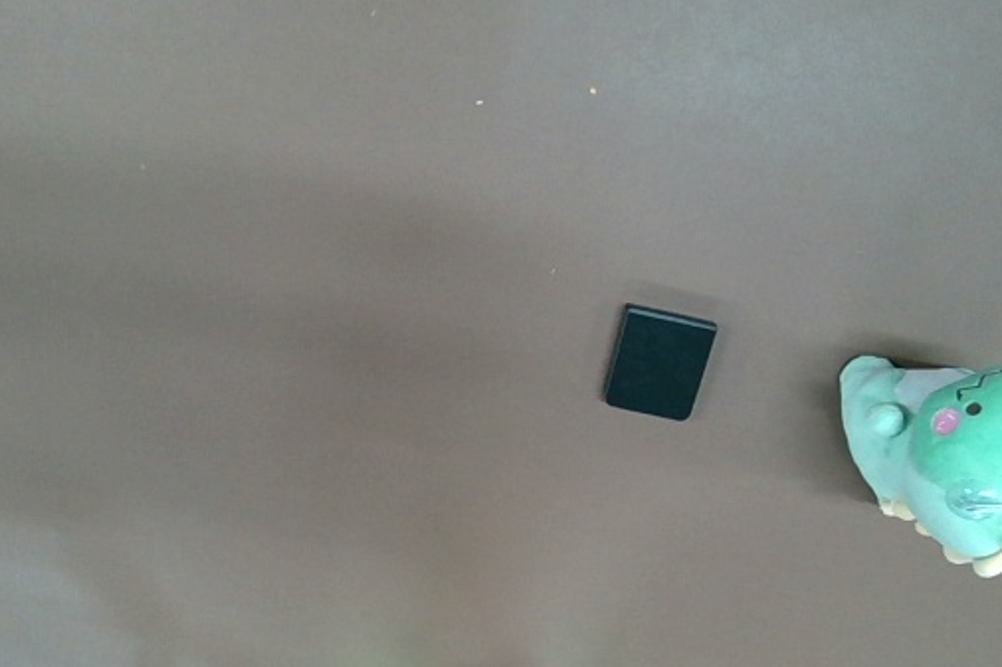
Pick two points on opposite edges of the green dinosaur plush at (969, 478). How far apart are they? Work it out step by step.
True size ≈ 12.4 cm
Opposite edges: (965, 564), (974, 372)
Apparent size = √((974 - 965)² + (564 - 372)²) = 192 px
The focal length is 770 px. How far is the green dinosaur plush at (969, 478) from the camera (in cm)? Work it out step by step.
Depth = focal length · true size / apparent size = 770 · 12.4 / 192 = 49.7 cm
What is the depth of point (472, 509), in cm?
69.6
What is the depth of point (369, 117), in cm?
58.2
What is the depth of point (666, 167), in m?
0.571
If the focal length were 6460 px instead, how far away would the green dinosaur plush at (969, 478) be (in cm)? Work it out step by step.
Depth = focal length · true size / apparent size = 6460 · 12.4 / 192 = 417.2 cm
